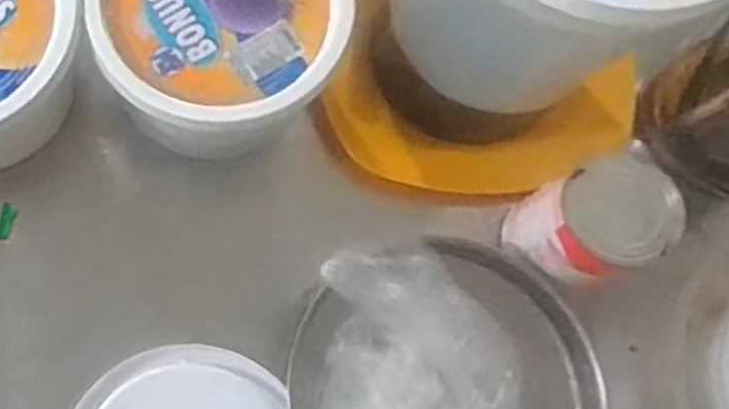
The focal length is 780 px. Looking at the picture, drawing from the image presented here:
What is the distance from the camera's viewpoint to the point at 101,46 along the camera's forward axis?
0.474 meters

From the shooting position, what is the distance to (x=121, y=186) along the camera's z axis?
22.02 inches

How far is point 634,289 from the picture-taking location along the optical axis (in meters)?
0.636

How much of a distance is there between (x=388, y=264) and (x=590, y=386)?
16.0cm

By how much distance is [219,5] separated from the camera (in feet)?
1.658

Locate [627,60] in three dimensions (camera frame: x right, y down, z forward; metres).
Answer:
(0.200, -0.116, 0.681)

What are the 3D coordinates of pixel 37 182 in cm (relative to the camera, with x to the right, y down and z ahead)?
(-24.2, -1.6, 54.6)

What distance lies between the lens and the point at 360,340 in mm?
528

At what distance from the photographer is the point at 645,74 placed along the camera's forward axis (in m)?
0.685

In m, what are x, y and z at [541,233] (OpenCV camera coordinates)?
(0.111, 0.019, 0.556)

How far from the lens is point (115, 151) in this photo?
1.843 feet

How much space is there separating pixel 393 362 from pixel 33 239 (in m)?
0.267

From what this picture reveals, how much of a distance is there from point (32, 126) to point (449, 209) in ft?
1.058

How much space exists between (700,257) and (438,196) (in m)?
0.188

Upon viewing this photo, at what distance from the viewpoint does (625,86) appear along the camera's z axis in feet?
2.181

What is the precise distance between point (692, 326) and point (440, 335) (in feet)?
0.673

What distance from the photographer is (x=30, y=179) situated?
545 mm

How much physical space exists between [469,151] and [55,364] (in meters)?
0.344
